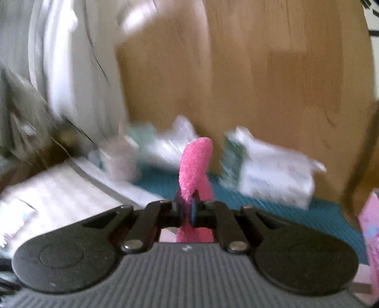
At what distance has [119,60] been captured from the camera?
0.578 meters

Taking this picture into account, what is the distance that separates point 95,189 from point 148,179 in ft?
0.426

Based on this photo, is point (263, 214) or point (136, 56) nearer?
point (263, 214)

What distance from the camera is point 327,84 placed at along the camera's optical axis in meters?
0.264

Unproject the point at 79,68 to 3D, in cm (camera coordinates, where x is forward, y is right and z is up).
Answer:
(52.5, -39.7, 32.0)

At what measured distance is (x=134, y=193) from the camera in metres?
0.355

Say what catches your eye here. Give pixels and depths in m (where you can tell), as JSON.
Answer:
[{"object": "tissue pack", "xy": [275, 173], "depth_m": 0.321}, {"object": "pink cloth", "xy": [197, 165]}]

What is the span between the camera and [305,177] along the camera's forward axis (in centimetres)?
29.0

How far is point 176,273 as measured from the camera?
0.147 feet

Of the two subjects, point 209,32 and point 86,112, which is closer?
point 209,32

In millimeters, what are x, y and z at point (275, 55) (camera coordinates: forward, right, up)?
(312, 199, 214)

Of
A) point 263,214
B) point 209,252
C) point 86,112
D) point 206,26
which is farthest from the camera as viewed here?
point 86,112

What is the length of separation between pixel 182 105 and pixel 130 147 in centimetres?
21.3

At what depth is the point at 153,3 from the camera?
0.407 meters

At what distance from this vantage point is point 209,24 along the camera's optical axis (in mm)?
361

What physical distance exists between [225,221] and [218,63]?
418 millimetres

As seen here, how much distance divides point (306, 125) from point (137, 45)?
0.564m

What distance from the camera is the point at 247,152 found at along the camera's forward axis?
0.349 metres
